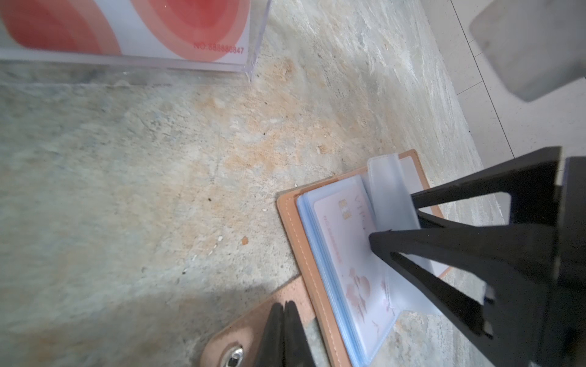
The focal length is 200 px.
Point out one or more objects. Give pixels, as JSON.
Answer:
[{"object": "clear box", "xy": [251, 63]}]

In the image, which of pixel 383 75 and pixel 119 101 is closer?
pixel 119 101

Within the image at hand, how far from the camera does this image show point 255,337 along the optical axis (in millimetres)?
87

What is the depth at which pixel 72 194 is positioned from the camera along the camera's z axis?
68 mm

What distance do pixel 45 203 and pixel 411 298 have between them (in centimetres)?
19.1

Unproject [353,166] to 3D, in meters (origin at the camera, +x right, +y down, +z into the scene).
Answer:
(0.057, -0.019, 0.166)

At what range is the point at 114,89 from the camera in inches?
3.18

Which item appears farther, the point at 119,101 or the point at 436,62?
the point at 436,62

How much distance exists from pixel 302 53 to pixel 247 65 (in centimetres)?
6.3

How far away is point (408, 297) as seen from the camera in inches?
5.56

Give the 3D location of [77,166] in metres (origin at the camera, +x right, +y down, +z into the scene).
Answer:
(-0.071, -0.008, 0.070)

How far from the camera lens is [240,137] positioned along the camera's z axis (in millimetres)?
109

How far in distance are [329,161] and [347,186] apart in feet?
0.069

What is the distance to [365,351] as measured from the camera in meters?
0.115

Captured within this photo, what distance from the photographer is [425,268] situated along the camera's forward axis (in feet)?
0.451

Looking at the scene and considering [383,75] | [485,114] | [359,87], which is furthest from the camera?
[485,114]

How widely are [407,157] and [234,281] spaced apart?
0.197 m

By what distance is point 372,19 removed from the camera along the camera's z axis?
27.3 centimetres
